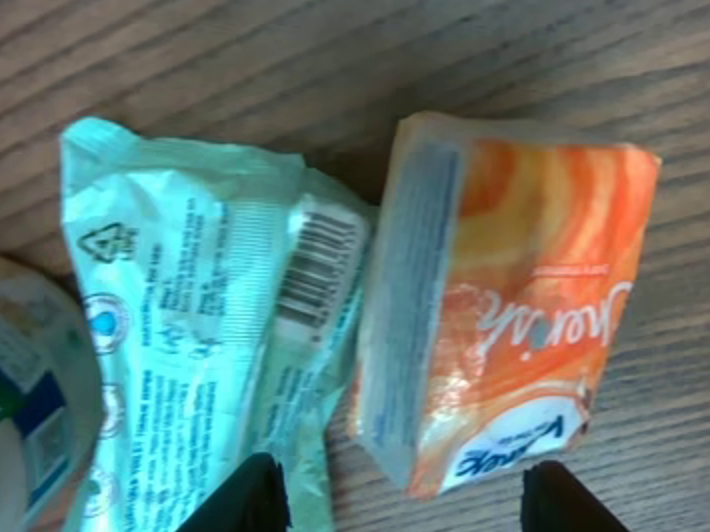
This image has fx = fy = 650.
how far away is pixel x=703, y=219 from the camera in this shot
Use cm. about 15.1 cm
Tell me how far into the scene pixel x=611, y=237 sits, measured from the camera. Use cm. about 12.5 cm
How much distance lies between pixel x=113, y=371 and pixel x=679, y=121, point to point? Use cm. about 13.9 cm
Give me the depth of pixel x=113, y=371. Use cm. about 14.4 cm
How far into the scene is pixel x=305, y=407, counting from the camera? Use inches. about 5.7 in
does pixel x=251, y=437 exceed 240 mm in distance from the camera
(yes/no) no
